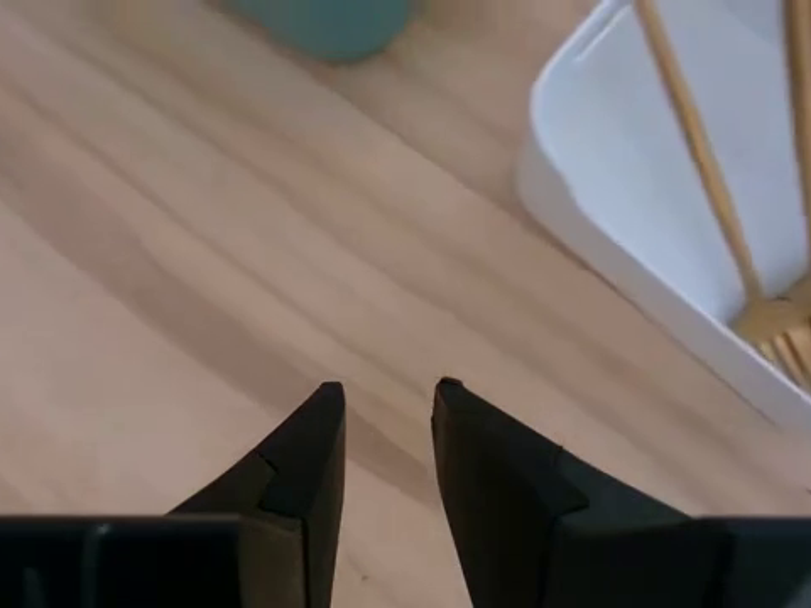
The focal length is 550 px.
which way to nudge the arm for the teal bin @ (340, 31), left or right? Left
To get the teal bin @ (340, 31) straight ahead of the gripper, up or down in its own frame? Up
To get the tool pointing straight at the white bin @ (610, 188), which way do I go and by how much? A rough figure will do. Right 11 centimeters / up 2 centimeters
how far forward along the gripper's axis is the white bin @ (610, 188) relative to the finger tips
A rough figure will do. Roughly 15 centimeters
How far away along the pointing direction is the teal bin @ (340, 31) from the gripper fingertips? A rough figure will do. Roughly 18 centimeters
